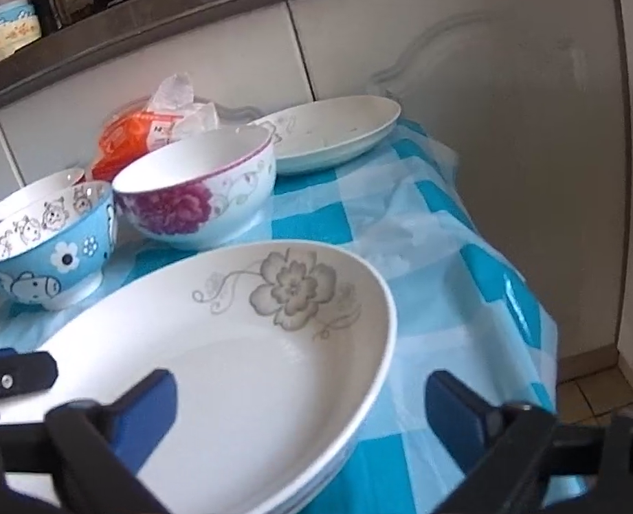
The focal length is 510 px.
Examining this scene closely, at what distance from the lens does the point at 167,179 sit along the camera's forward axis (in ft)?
1.384

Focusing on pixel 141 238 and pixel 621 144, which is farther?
pixel 621 144

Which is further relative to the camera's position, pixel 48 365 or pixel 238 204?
pixel 238 204

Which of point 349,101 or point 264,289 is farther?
point 349,101

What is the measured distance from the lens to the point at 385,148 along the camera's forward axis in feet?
1.516

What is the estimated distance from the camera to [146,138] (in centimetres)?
48.8

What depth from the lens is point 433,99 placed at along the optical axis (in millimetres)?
582

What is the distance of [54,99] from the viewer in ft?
1.858

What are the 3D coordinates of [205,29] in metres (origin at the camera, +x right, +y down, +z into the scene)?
(-0.125, -0.260, 0.536)

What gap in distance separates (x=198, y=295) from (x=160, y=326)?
23 mm

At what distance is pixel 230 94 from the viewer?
576 millimetres

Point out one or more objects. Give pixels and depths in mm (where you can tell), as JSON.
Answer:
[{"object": "peony bowl", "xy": [197, 195], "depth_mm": 330}, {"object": "blue cartoon bowl", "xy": [46, 257], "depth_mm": 298}, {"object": "lone white plate", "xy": [335, 130]}]

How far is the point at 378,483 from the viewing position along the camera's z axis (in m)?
0.171

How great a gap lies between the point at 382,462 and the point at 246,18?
503 mm

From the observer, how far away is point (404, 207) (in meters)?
0.341

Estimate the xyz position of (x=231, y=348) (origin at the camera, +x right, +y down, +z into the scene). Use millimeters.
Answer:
(-35, 38, 210)

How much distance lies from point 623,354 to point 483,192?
1.383ft

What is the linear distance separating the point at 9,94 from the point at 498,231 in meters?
0.674
